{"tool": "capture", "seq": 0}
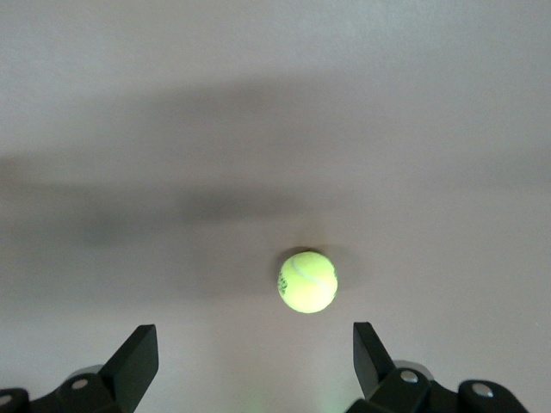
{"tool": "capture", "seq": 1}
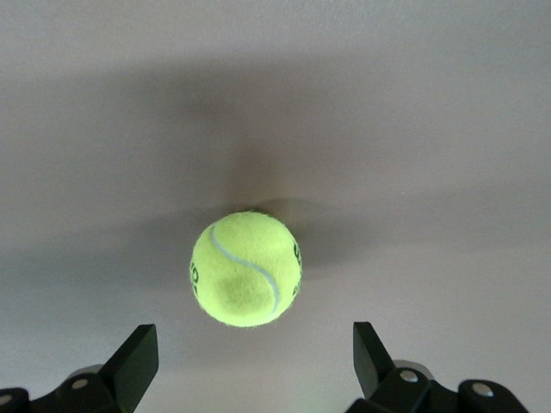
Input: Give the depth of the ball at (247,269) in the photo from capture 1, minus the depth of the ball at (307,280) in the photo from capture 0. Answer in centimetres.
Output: -17
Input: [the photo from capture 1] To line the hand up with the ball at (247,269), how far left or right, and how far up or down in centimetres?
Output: left 1, up 3
